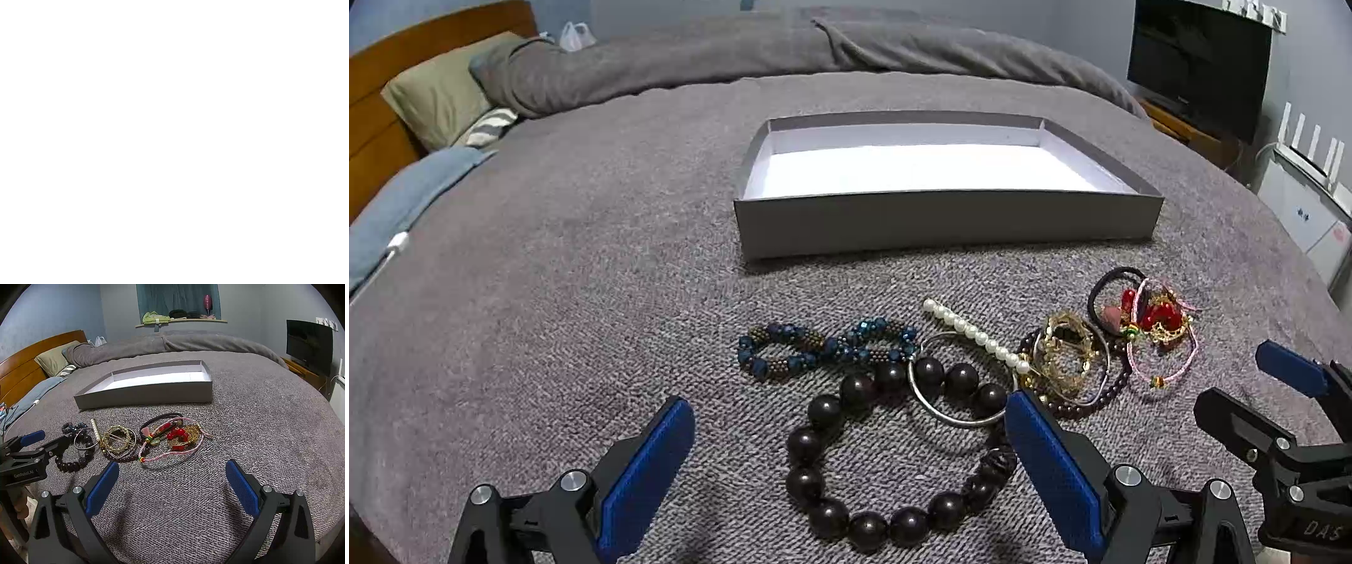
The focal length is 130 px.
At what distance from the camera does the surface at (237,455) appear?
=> Approximately 14.5 cm.
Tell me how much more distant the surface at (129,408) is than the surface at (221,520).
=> About 13.0 cm.
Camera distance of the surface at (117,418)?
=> I'd estimate 20.7 cm.
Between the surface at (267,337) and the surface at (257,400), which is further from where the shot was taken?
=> The surface at (267,337), by depth.
